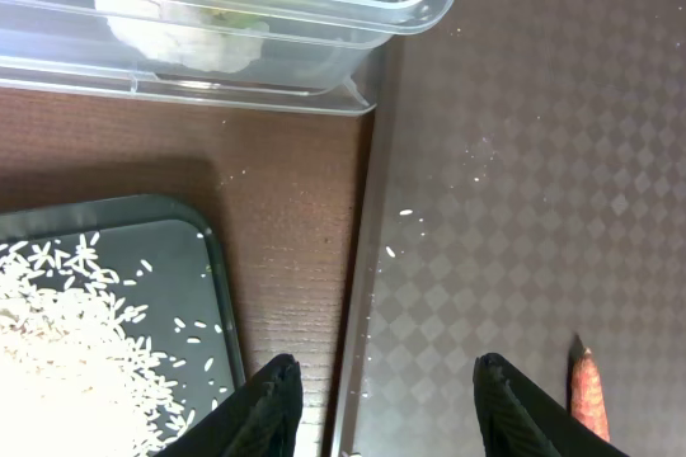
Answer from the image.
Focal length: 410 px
(1) If you faced the camera, which of your ears, right or left, would be nearer to the carrot?
A) left
B) right
Solution: A
(2) Scanning sideways across the image, starting from which edge, right or left, would the brown serving tray at (574, 159) turn up later?
A) right
B) left
Solution: B
(3) Which way should a virtual pan shift the view, left or right, so that the brown serving tray at (574, 159) drifts toward the edge?
A) left
B) right
Solution: A
(4) Which direction of camera yaw, left or right, would bring the carrot closer to the middle of the image?
A) left
B) right
Solution: B
